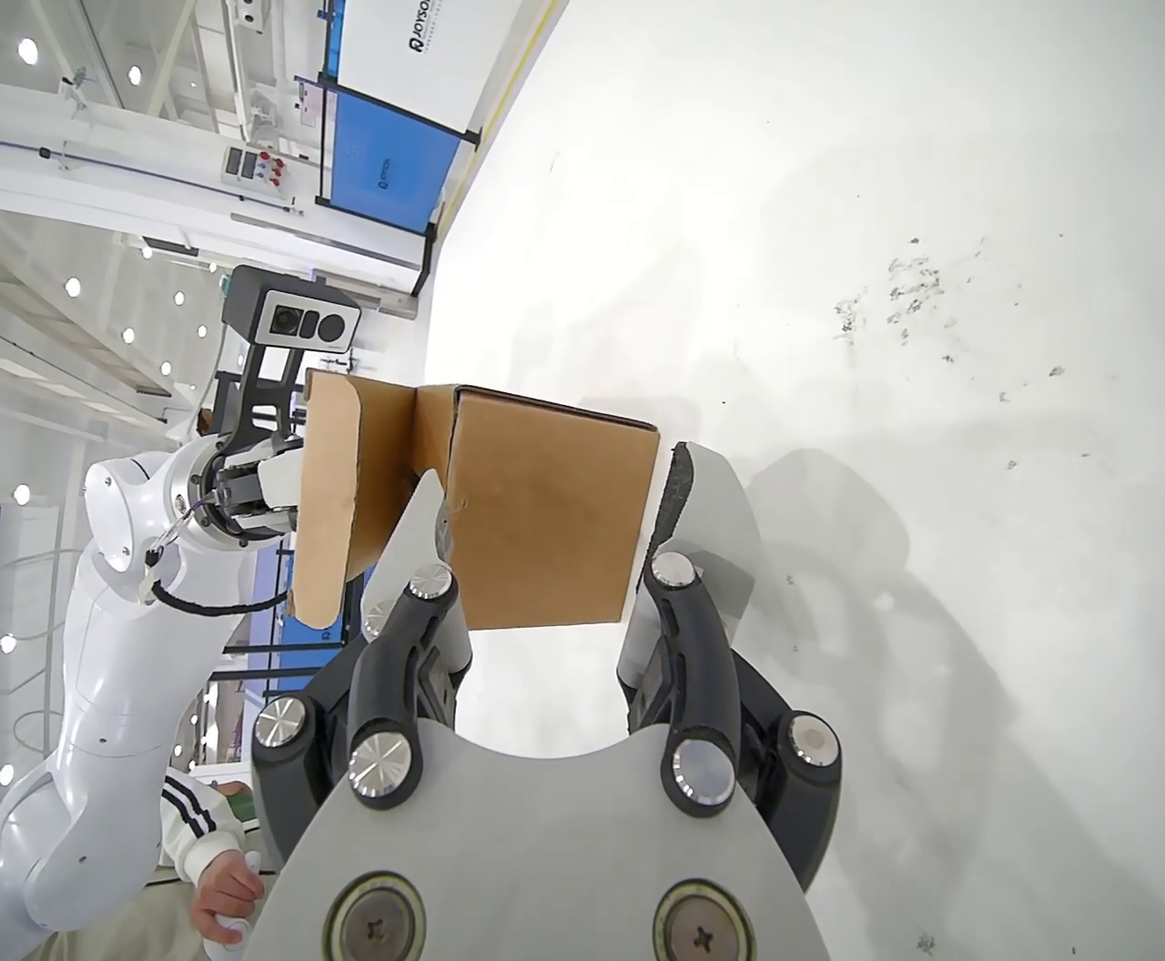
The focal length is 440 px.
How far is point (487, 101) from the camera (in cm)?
274.4
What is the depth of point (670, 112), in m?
0.18
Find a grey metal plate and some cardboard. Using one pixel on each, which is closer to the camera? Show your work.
Grey metal plate: at (528, 859), depth ~ 5.0 cm
Cardboard: at (543, 485), depth ~ 14.6 cm
Comparison: 5.0 < 14.6
Closer to the camera: grey metal plate
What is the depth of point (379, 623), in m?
0.08
